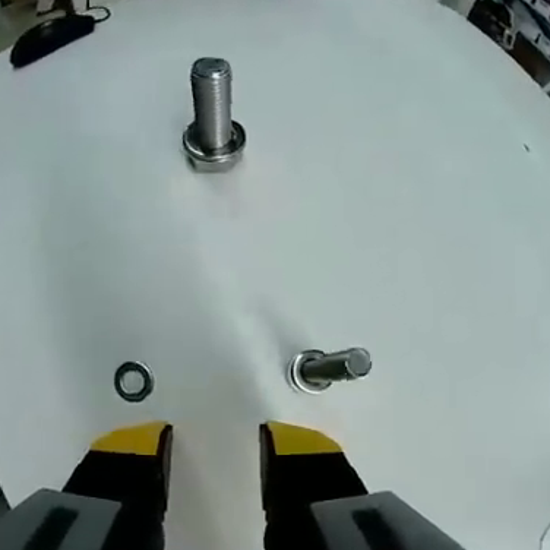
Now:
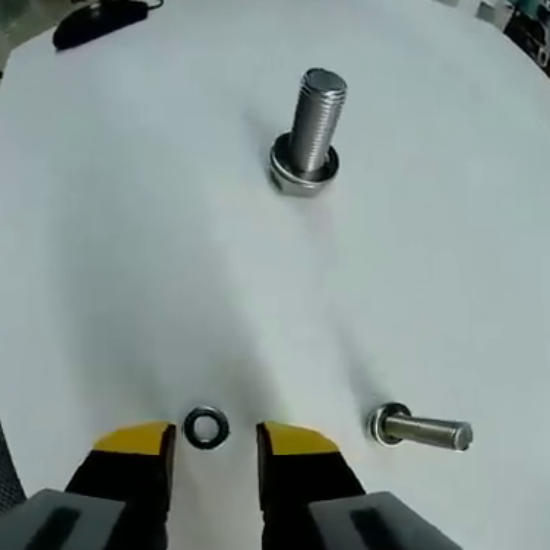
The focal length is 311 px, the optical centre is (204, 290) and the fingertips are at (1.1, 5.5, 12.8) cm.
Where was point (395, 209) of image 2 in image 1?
[310, 174]
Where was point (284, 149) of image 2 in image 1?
[195, 133]
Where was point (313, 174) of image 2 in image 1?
[223, 150]
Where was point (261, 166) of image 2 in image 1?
[179, 150]
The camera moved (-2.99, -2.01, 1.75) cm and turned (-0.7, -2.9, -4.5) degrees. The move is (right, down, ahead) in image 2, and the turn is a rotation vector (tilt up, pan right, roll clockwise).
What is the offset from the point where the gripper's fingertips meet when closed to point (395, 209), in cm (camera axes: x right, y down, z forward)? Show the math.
In image 1: (310, 174)
Lens distortion: too large to triangulate
Estimated depth ≈ 14.7 cm
Right of the camera ≈ 10.8 cm
Down from the camera ≈ -4.6 cm
From the fingertips = (right, down, depth) - fingertips = (10.8, -4.6, 14.7) - (1.1, 5.5, 12.8) = (9.7, -10.1, 1.9) cm
Between the fingers? no
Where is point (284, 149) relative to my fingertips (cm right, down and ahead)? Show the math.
In image 1: (195, 133)
Lens distortion: too large to triangulate
Estimated depth ≈ 14.1 cm
Right of the camera ≈ 4.0 cm
Down from the camera ≈ -7.1 cm
From the fingertips = (right, down, depth) - fingertips = (4.0, -7.1, 14.1) - (1.1, 5.5, 12.8) = (2.9, -12.6, 1.3) cm
Between the fingers? no
